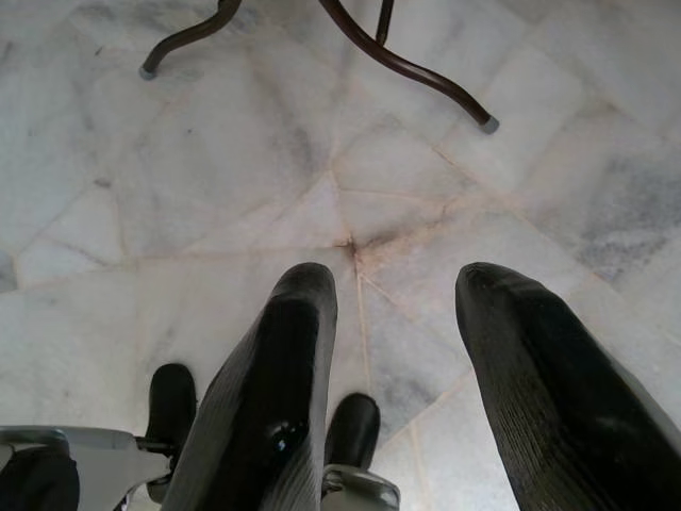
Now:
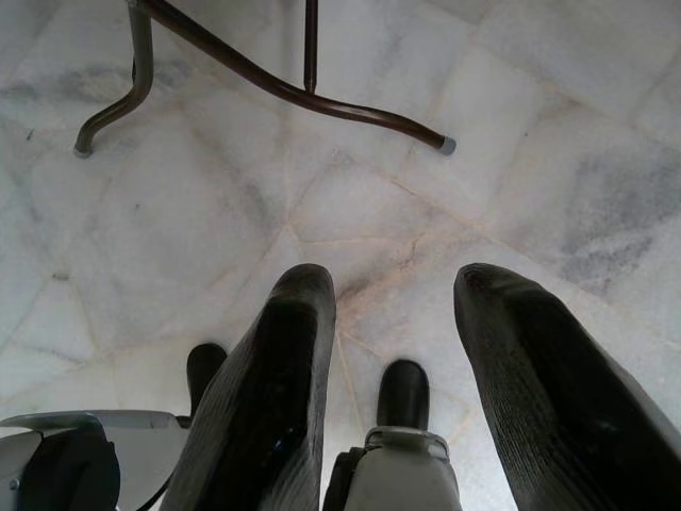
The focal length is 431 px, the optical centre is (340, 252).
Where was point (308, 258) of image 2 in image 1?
[343, 204]
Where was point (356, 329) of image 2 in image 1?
[378, 276]
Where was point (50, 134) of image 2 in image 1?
[117, 54]
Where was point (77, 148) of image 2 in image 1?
[144, 68]
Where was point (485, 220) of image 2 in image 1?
[514, 198]
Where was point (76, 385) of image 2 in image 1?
[98, 285]
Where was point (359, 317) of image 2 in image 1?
[382, 265]
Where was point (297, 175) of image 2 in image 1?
[345, 128]
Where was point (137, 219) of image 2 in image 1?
[186, 143]
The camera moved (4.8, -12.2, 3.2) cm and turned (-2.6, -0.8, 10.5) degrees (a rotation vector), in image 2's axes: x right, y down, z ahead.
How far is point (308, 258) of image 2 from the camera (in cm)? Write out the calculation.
In image 1: (343, 204)
Lens distortion: small
With the camera's turn undone = (343, 204) rotated by (2.6, 0.8, -10.5) degrees = (338, 184)
Shift in y = 184 - 258 = -74 px
Pixels from centre = 184 - 252 = -68 px
Depth = (focal length * move down - pixels from centre * move ahead) / shift = (431 * (-12.2) - (-68) * 3.2) / (-74) = (-5258.2 - (-217.6)) / (-74) = -5040.6 / (-74) = 68.1 cm
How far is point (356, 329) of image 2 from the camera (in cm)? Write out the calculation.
In image 1: (378, 276)
Lens distortion: small
With the camera's turn undone = (378, 276) rotated by (2.6, 0.8, -10.5) degrees = (386, 249)
Shift in y = 249 - 329 = -80 px
Pixels from centre = 249 - 252 = -3 px
Depth = (focal length * move down - pixels from centre * move ahead) / shift = (431 * (-12.2) - (-3) * 3.2) / (-80) = (-5258.2 - (-9.6)) / (-80) = -5248.6 / (-80) = 65.6 cm
